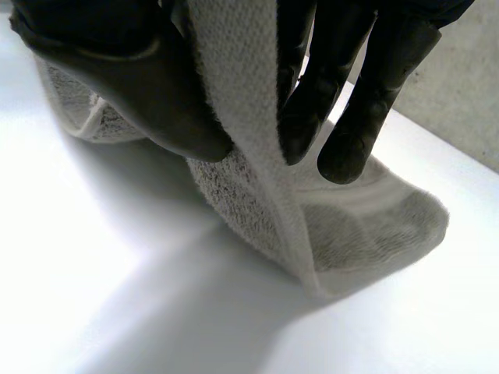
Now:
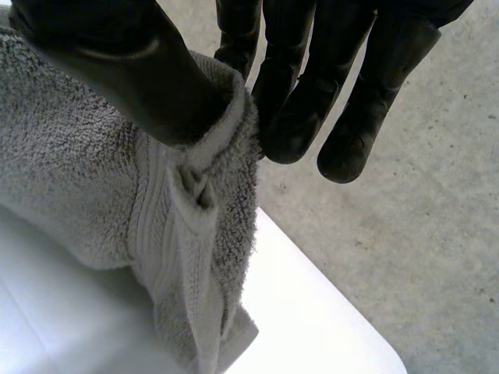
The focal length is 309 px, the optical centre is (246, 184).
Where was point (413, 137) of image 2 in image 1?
out of view
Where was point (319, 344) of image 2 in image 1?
out of view
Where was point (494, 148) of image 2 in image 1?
out of view
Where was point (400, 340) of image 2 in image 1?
out of view
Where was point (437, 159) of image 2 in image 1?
out of view
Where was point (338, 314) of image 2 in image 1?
out of view
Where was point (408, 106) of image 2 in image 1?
out of view
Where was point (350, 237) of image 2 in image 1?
out of view
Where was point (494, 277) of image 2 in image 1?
out of view
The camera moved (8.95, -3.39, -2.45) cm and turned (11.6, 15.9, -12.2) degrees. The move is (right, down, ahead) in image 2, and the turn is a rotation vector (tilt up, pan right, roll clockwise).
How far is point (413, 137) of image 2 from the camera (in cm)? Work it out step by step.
Match in image 1: out of view, so can't triangulate
Depth ≈ 60.0 cm
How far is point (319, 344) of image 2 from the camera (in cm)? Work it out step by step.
Match in image 1: out of view, so can't triangulate
Depth ≈ 51.0 cm
